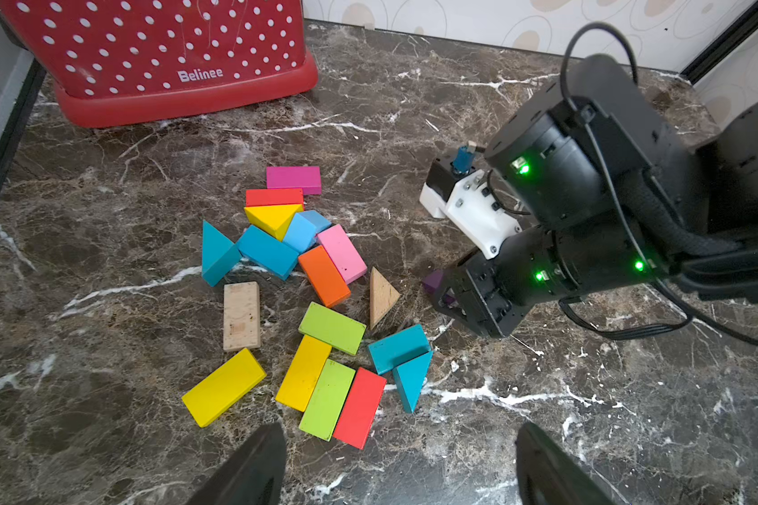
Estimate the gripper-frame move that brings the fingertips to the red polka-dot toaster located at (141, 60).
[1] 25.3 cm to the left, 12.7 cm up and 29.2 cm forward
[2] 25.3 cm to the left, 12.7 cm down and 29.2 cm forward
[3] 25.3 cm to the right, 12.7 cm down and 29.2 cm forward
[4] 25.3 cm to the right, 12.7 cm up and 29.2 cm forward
[1] 25.3 cm to the left, 12.7 cm up and 29.2 cm forward

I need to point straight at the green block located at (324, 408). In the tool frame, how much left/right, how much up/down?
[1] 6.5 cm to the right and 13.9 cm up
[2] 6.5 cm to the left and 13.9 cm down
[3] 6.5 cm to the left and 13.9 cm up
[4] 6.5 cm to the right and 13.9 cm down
[2] 6.5 cm to the left and 13.9 cm down

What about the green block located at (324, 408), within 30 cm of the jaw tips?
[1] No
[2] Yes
[2] Yes

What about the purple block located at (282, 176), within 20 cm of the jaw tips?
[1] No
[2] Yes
[1] No

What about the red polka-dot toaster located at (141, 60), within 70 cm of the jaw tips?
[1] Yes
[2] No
[1] Yes

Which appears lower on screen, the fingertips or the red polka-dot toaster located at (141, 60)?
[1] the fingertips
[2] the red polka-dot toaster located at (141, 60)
[1] the fingertips

